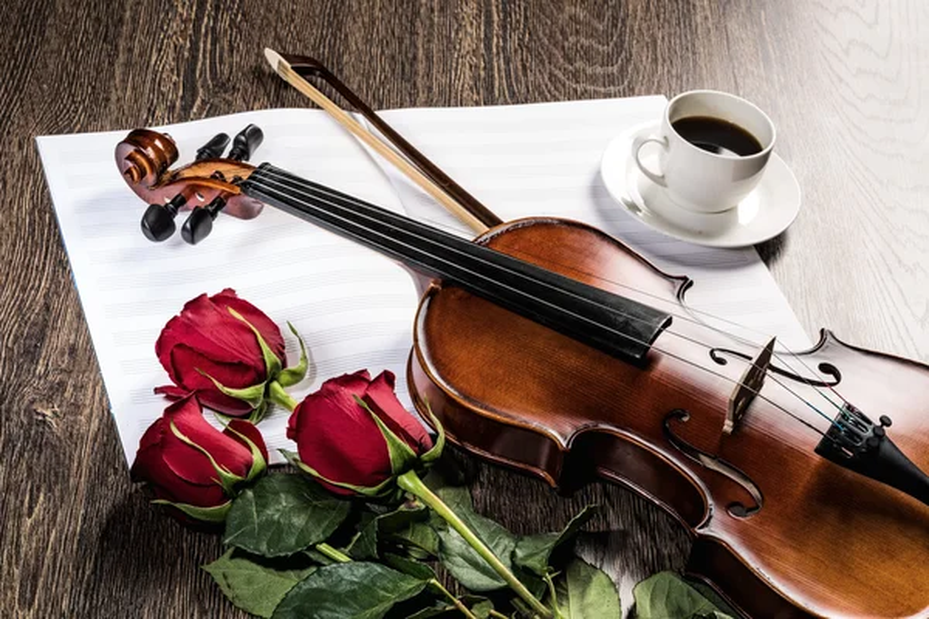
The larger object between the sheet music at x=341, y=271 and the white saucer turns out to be the sheet music.
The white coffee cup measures eight centimetres across.
